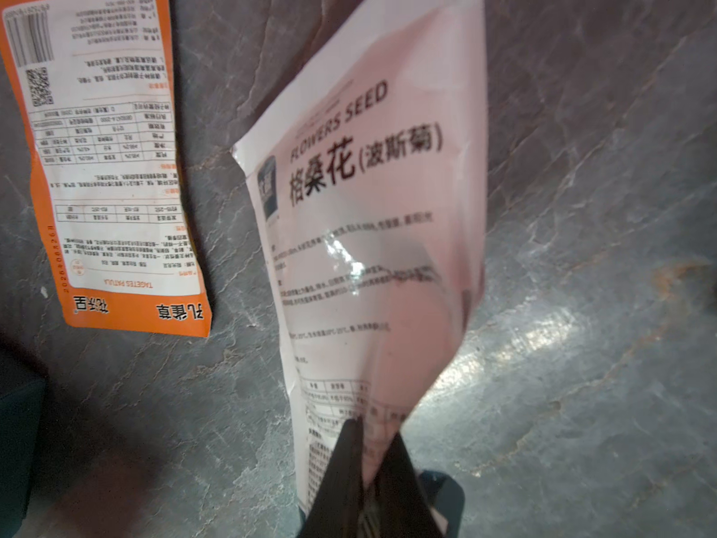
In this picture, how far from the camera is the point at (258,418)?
19.0 centimeters
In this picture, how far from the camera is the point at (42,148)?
17.3 centimeters
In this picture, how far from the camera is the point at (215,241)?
16.5 centimeters
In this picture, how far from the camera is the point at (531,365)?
14.1 centimeters
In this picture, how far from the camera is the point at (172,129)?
15.2 centimeters
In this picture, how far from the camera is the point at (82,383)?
22.1 centimeters
